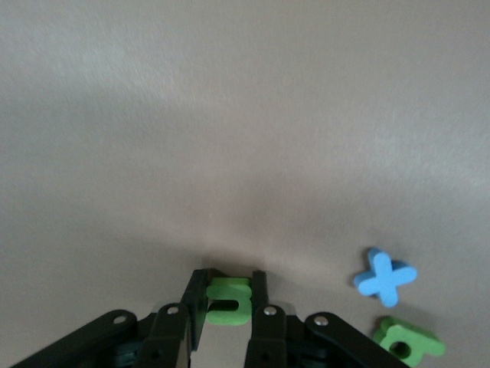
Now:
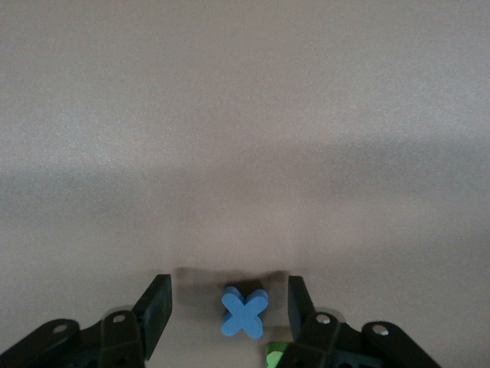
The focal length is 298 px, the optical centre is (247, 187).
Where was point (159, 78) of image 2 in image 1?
[410, 13]
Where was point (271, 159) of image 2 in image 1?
[477, 141]
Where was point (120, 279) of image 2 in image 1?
[274, 200]
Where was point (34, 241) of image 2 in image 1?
[203, 128]
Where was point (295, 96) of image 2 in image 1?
out of view
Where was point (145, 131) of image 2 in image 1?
[369, 62]
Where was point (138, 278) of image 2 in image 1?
[292, 206]
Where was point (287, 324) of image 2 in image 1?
[412, 305]
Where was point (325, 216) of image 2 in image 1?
out of view
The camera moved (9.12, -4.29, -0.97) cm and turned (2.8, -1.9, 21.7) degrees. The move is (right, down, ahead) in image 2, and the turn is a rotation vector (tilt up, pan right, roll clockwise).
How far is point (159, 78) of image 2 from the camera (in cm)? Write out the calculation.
Same point in image 1: (410, 13)
Lens distortion: small
Corrected for the turn = (410, 13) rotated by (-2.8, 1.9, -21.7) degrees = (345, -19)
Disparity in x = 345 − 159 = 186 px
Pixels from centre = 345 − 247 = 98 px
Depth = (focal length × move right − pixels from centre × move ahead) ÷ disparity = (298 × 9.12 − 98 × (-0.97)) ÷ 186 = (2717.76 − (-95.06)) ÷ 186 = 2812.82 ÷ 186 = 15.1 cm
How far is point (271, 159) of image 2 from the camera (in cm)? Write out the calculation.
Same point in image 1: (477, 141)
Lens distortion: small
Corrected for the turn = (477, 141) rotated by (-2.8, 1.9, -21.7) degrees = (458, 70)
Disparity in x = 458 − 271 = 187 px
Pixels from centre = 458 − 247 = 211 px
Depth = (focal length × move right − pixels from centre × move ahead) ÷ disparity = (298 × 9.12 − 211 × (-0.97)) ÷ 187 = (2717.76 − (-204.67)) ÷ 187 = 2922.43 ÷ 187 = 15.6 cm
